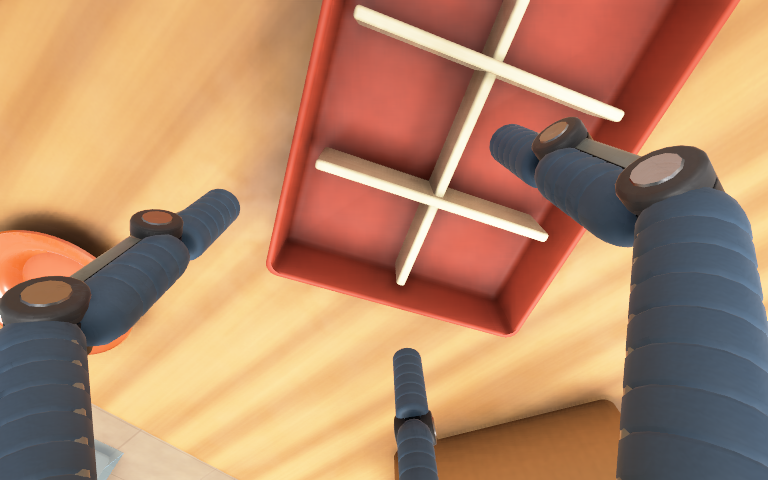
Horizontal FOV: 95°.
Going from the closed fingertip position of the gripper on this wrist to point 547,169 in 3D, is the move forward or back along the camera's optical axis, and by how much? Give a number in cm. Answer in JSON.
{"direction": "back", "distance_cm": 6.9}

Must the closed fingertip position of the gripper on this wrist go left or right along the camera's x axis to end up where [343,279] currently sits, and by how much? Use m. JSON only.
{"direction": "left", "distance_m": 0.024}

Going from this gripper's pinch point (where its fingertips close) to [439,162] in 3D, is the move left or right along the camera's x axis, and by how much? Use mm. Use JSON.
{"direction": "right", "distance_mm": 36}

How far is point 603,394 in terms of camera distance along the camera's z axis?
0.329 meters

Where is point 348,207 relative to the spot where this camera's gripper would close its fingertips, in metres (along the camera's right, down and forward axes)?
(-0.021, -0.025, 0.070)

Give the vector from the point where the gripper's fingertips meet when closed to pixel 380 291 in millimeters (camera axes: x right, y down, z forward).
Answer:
(0, 30, 64)

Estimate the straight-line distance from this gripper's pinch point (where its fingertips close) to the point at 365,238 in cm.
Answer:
8.2

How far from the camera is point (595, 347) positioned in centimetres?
30.2

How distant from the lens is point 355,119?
0.211 meters

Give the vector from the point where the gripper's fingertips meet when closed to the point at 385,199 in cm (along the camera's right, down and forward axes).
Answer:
(0.3, -3.0, 6.7)

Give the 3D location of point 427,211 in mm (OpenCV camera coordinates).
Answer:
(26, -17, 209)

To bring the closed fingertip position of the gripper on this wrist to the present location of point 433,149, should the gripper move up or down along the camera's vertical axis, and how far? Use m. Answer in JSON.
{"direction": "up", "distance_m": 0.060}

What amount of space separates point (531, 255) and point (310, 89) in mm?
175

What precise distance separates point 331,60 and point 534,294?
0.186 m

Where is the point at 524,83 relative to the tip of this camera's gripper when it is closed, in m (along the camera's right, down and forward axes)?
(0.071, -0.080, 0.006)

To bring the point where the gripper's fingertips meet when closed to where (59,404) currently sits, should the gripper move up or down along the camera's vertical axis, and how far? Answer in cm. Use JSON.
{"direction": "down", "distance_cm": 2.6}

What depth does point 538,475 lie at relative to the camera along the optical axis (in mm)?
296

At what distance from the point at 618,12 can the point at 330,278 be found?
0.218m

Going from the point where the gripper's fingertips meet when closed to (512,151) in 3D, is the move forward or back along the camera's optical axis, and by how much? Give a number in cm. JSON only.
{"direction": "back", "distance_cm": 4.6}

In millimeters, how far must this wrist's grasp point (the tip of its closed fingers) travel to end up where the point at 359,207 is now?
76
